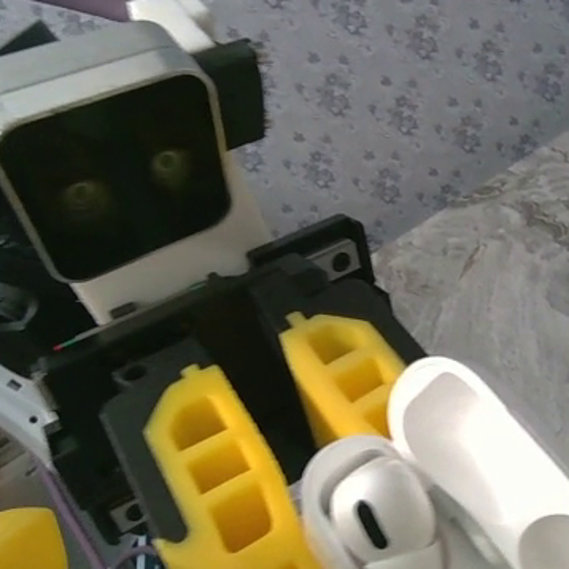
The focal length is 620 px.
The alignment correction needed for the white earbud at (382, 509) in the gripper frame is 0.2 cm right and 0.4 cm up.
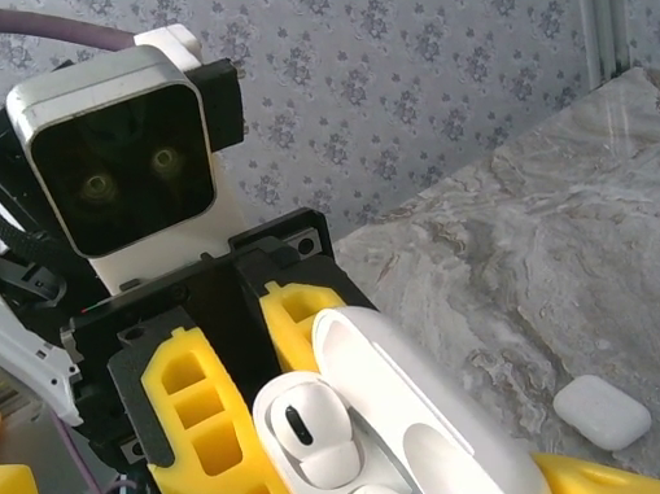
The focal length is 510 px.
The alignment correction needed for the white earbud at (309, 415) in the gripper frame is 0.6 cm right and 1.0 cm up.
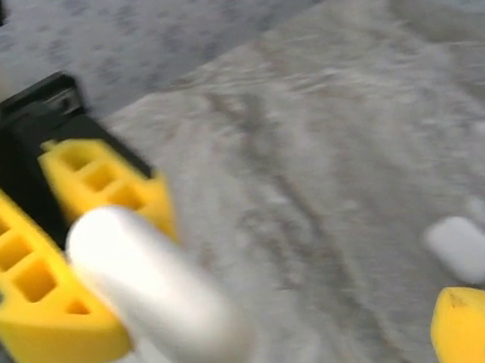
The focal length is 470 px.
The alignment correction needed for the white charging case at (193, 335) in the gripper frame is 0.2 cm left and 2.1 cm down.
